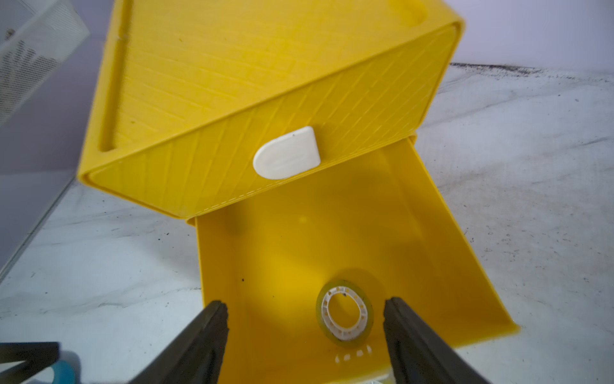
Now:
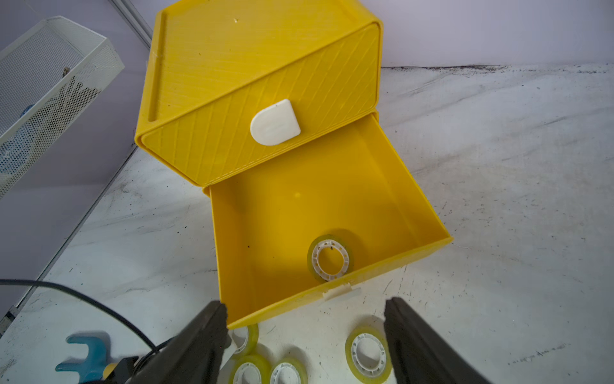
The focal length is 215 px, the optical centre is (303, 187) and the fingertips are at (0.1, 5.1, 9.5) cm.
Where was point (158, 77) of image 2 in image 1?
[118, 71]
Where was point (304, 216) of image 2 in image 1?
[312, 248]
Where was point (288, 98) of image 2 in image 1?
[310, 123]
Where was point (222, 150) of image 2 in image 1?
[212, 182]
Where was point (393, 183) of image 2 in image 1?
[421, 216]
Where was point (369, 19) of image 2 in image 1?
[447, 19]
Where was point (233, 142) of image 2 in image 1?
[227, 173]
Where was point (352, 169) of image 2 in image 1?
[370, 192]
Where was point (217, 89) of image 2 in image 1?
[205, 104]
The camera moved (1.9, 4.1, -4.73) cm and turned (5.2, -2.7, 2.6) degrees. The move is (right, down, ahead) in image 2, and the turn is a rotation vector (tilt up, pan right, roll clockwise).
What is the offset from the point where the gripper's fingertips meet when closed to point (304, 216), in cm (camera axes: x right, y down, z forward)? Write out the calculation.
Match in image 1: (312, 248)
Lens distortion: small
With the camera's turn undone = (312, 248) rotated by (-5.2, 2.7, -2.6) degrees = (326, 269)
Disparity in y = 269 − 216 = 53 px
Pixels from centre = 269 − 187 = 82 px
Depth = (focal length × move down − pixels from centre × move ahead) / disparity = (215 × 4.1 − 82 × (-4.73)) / 53 = (881.5 − (-387.86)) / 53 = 1269.36 / 53 = 24.0 cm
Right of the camera ≈ 0.2 cm
Down from the camera ≈ 3.0 cm
Offset = (right, down, depth) − fingertips = (0.2, 3.0, 24.0) − (0.1, 5.1, 9.5) = (0.1, -2.1, 14.5) cm
Would the fingertips close on that exact spot? no
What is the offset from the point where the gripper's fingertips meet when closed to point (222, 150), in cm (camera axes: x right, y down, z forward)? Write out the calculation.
Match in image 1: (212, 182)
Lens distortion: small
With the camera's turn undone = (212, 182) rotated by (-5.2, 2.7, -2.6) degrees = (224, 205)
Disparity in y = 205 − 150 = 55 px
Pixels from centre = 205 − 187 = 18 px
Depth = (focal length × move down − pixels from centre × move ahead) / disparity = (215 × 4.1 − 18 × (-4.73)) / 55 = (881.5 − (-85.14)) / 55 = 966.64 / 55 = 17.6 cm
Right of the camera ≈ -6.6 cm
Down from the camera ≈ -2.8 cm
Offset = (right, down, depth) − fingertips = (-6.6, -2.8, 17.6) − (0.1, 5.1, 9.5) = (-6.7, -7.9, 8.1) cm
Would the fingertips close on that exact spot? no
